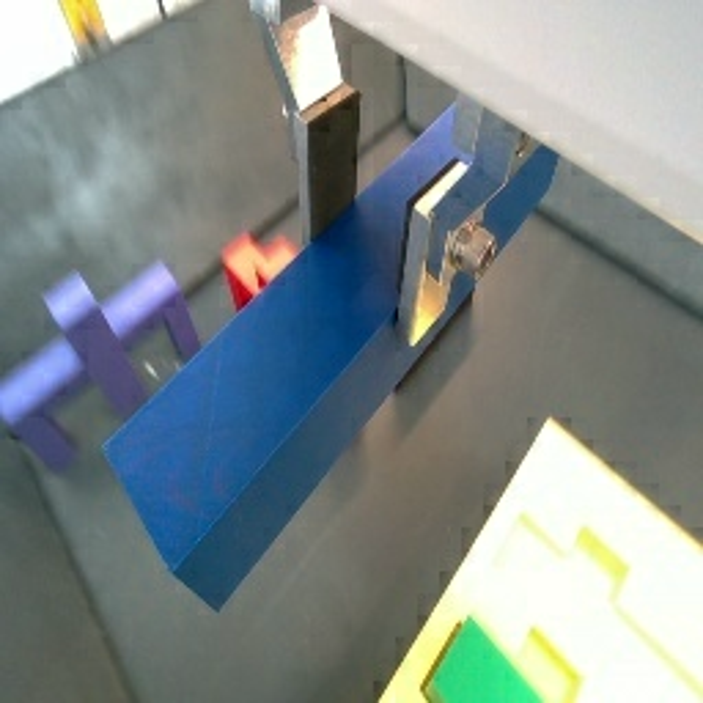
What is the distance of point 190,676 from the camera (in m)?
0.305

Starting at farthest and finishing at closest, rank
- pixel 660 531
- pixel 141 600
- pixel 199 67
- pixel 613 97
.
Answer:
pixel 199 67, pixel 141 600, pixel 660 531, pixel 613 97

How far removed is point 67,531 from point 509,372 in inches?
16.10

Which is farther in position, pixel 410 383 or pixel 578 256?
pixel 578 256

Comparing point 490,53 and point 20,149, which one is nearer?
point 490,53

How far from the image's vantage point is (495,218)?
18.0cm

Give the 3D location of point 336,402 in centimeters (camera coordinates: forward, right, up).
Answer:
(14.3, -0.2, -1.2)

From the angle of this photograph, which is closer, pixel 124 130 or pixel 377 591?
pixel 377 591

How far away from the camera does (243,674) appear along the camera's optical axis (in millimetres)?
304

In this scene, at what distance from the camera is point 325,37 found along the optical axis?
0.143 m

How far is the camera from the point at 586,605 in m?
0.268

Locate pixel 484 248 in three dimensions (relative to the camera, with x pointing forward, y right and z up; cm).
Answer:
(11.7, 3.8, 2.2)

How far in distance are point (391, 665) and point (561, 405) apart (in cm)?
23.0

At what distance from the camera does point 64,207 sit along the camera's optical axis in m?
0.411

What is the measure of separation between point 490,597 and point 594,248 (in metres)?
0.354

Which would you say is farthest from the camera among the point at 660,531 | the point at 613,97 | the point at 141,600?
the point at 141,600

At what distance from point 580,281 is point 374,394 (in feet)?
1.292

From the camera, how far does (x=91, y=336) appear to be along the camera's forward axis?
1.159ft

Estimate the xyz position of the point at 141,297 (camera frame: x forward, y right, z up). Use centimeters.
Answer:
(38.8, -18.3, 3.9)

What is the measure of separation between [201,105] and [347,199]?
1.217 feet

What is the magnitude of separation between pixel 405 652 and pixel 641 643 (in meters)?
0.147

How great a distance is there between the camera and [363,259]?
159mm

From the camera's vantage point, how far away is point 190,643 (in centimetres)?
31.5
